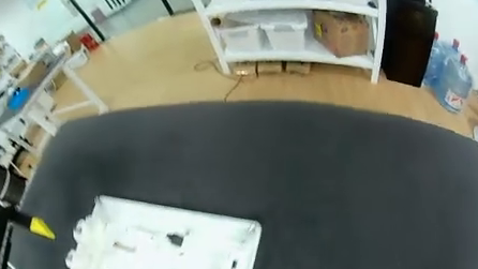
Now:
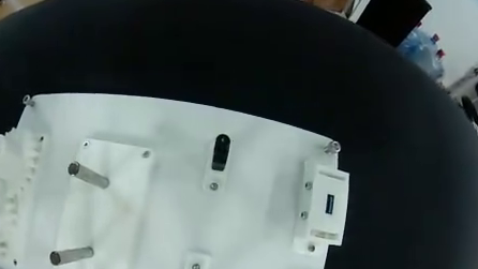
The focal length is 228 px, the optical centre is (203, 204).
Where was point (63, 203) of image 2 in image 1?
[117, 258]
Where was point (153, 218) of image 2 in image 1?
[156, 268]
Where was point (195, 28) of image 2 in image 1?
[186, 154]
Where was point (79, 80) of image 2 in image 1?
[126, 191]
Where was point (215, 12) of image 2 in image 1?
[199, 137]
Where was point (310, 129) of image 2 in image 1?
[243, 218]
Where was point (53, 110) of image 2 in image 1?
[113, 208]
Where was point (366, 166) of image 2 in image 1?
[285, 237]
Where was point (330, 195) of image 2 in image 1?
[234, 259]
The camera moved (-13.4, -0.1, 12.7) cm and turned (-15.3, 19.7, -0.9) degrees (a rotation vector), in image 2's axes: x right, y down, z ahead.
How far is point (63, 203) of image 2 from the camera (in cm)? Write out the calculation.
Same point in image 1: (117, 258)
Lens distortion: too large to triangulate
Depth ≈ 14.8 cm
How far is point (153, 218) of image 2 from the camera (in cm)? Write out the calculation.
Same point in image 1: (156, 268)
Lens distortion: small
Without the rotation = (156, 268) rotated by (15.3, -19.7, 0.9) degrees = (67, 208)
Parallax in x = 67 − 153 = -86 px
Pixels from centre = 67 − 203 = -136 px
Depth = (focal length × move right − pixels from centre × move ahead) / parallax = (228 × (-13.4) − (-136) × 12.7) / (-86) = (-3055.2 − (-1727.2)) / (-86) = -1328 / (-86) = 15.4 cm
